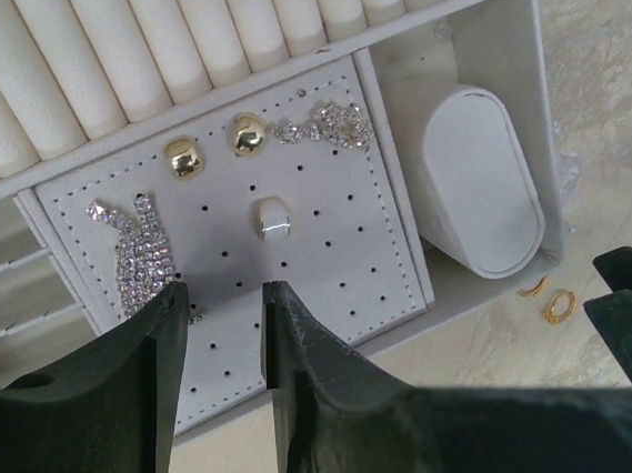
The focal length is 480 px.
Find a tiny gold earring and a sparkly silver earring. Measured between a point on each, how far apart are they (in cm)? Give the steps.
Tiny gold earring: pixel (181, 151), depth ≈ 14.0 cm
Sparkly silver earring: pixel (338, 123), depth ≈ 14.8 cm
Offset across the image ≈ 4.8 cm
Depth offset = 14.8 - 14.0 = 0.8 cm
Straight-line distance = sqrt(offset across the image^2 + depth offset^2) = sqrt(4.8^2 + 0.8^2) = 4.9 cm
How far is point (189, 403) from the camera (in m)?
0.163
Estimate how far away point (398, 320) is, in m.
0.173
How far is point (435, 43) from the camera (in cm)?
17.9
